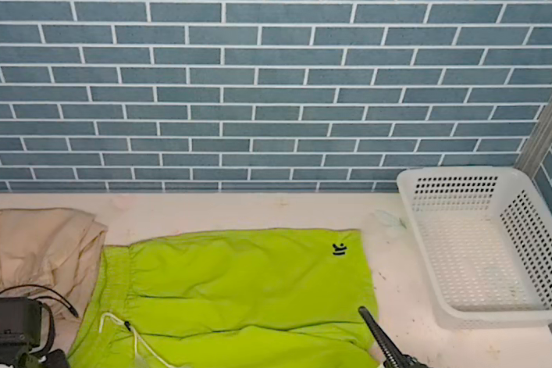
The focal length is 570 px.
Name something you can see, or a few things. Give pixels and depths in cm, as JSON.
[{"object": "lime green shorts", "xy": [260, 344], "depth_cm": 99.9}, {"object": "beige shorts", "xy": [28, 256], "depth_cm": 109.3}]
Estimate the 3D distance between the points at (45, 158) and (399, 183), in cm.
73.4
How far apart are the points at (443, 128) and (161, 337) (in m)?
0.70
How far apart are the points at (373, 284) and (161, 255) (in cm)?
41.2
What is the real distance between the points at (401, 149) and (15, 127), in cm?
79.3
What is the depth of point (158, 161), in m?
1.23
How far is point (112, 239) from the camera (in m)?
1.17
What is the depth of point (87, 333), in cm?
101.2
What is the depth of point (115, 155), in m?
1.22
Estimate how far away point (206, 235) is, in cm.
115.9
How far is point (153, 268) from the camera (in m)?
1.09
